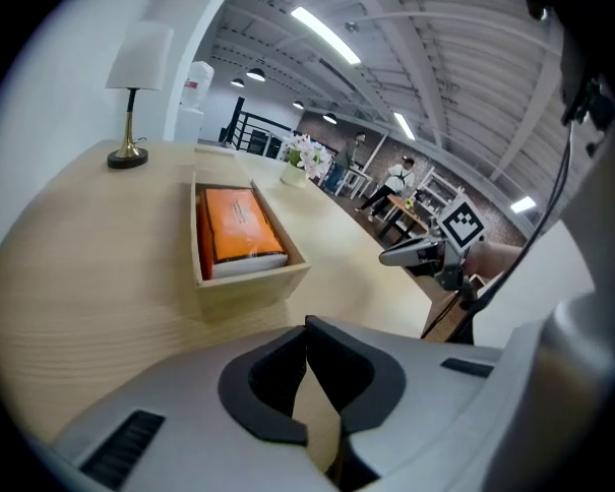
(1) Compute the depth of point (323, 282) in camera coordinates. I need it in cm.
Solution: 28.2
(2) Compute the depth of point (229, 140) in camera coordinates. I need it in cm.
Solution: 322.8
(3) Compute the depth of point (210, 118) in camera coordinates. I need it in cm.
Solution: 350.4
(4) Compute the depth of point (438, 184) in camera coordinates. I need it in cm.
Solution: 351.1
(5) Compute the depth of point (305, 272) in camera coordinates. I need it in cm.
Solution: 17.6
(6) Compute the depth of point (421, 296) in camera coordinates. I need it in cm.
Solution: 39.7
